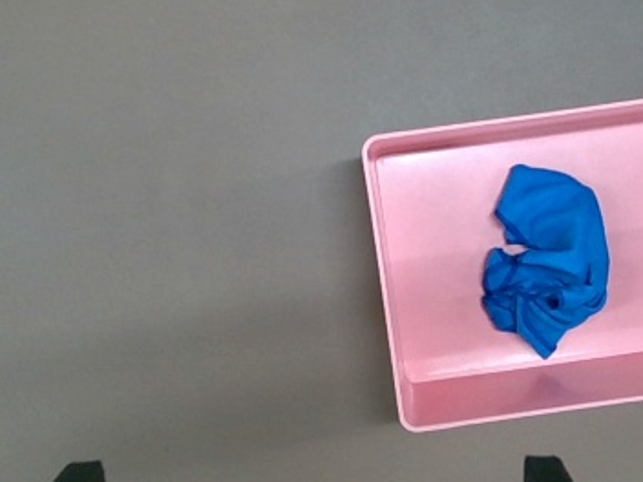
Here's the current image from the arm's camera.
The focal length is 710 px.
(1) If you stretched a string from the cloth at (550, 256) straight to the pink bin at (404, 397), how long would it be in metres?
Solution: 0.176 m
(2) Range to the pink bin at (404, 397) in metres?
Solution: 0.607 m
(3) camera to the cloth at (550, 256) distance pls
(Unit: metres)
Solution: 0.609 m
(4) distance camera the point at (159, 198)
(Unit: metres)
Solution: 0.673 m
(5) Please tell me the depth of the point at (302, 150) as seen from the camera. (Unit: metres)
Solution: 0.659 m
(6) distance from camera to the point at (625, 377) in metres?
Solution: 0.609 m
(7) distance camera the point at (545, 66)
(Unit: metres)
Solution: 0.636 m
